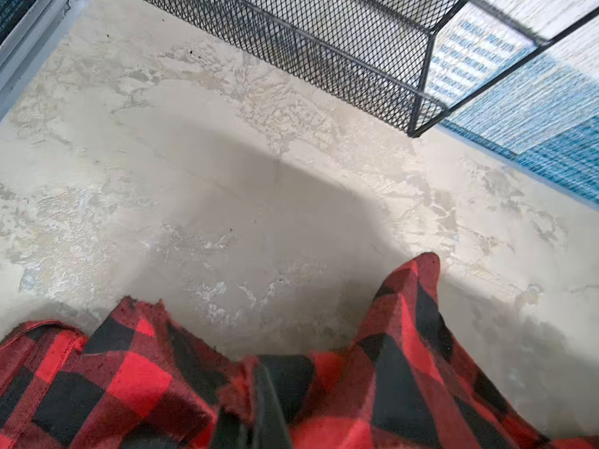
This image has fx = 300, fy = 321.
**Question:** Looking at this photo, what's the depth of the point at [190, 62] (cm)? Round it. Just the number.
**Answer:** 31

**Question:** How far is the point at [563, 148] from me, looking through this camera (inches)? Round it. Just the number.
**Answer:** 18

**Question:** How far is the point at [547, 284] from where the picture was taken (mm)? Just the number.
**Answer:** 410

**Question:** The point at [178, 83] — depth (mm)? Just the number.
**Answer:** 297

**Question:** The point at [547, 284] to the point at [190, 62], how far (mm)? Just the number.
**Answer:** 486

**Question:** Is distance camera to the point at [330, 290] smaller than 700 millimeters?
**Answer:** yep

